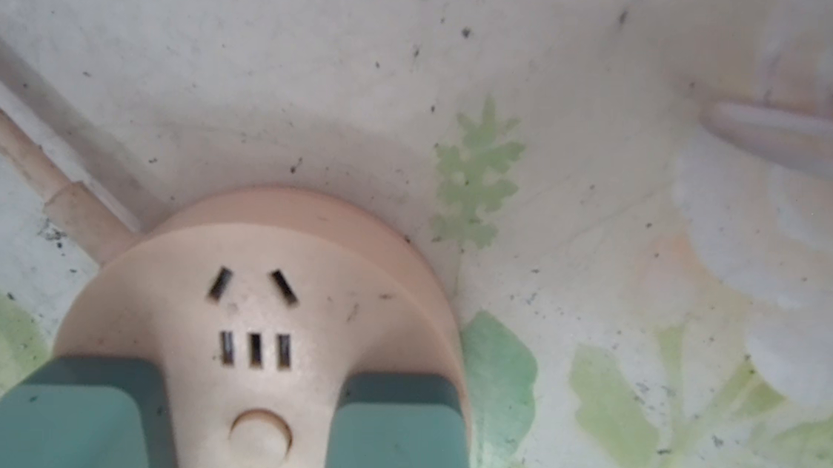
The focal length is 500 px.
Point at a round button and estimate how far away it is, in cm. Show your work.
Position in the image: (258, 429)
Endpoints: (231, 430), (288, 449)
Apparent size = √((288 − 231)² + (449 − 430)²) = 60 px
Actual size ≈ 1.3 cm
Depth = focal length × actual size ÷ apparent size = 500 × 1.3 ÷ 60 = 10.8 cm
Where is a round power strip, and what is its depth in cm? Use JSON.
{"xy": [273, 293], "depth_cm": 10.4}
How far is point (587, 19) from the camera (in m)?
0.110
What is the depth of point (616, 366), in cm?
14.0
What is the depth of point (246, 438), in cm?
11.2
